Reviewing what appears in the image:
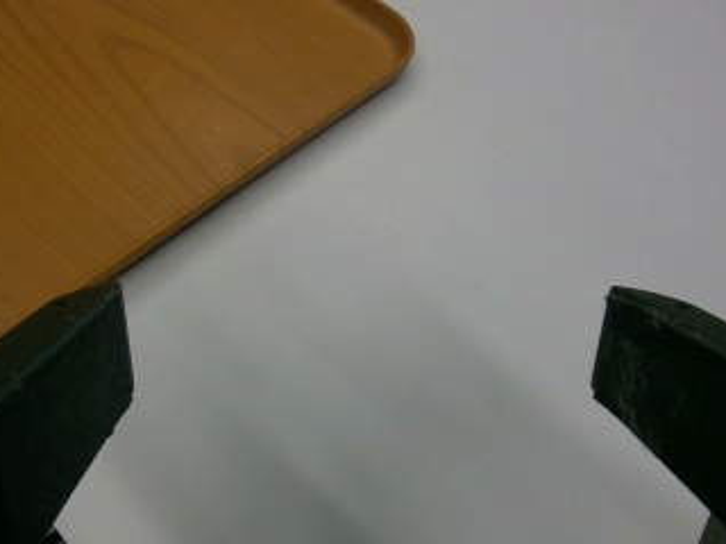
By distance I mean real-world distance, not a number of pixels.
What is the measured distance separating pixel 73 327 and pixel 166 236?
0.407 feet

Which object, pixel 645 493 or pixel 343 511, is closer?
pixel 343 511

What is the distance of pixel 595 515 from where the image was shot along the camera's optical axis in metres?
0.170

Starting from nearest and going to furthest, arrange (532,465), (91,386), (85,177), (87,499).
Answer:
(91,386) < (87,499) < (532,465) < (85,177)

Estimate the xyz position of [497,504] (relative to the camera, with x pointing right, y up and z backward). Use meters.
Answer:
(0.044, -0.076, -0.166)

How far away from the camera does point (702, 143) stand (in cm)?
27.2

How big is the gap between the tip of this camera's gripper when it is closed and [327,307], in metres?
0.078

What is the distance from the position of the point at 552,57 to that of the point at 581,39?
0.099 ft

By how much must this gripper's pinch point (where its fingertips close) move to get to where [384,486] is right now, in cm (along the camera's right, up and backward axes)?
(0.8, -6.4, -4.9)

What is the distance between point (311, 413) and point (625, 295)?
11.0 centimetres

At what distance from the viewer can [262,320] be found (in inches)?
7.14

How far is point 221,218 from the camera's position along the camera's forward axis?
0.656 ft

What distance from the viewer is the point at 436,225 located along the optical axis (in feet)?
0.712

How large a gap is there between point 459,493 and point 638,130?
0.212 m

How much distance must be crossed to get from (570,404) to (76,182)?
0.212 m

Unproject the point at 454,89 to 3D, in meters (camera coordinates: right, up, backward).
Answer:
(0.047, 0.095, -0.262)

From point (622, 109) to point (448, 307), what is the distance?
165 mm

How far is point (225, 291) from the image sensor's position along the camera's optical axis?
0.605 ft

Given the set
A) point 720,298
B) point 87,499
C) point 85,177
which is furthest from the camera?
point 720,298

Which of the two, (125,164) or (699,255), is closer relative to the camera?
(125,164)

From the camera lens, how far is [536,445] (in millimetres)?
178

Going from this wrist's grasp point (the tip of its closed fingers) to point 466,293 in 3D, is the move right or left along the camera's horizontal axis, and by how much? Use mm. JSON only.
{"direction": "right", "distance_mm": 42}

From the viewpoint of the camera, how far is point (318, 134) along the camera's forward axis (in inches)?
9.11

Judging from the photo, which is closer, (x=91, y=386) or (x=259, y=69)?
(x=91, y=386)

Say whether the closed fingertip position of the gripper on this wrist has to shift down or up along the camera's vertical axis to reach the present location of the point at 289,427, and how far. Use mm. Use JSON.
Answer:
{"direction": "down", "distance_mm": 46}

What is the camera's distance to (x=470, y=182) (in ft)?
0.762

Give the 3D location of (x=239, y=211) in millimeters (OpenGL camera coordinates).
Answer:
(-52, 25, -203)
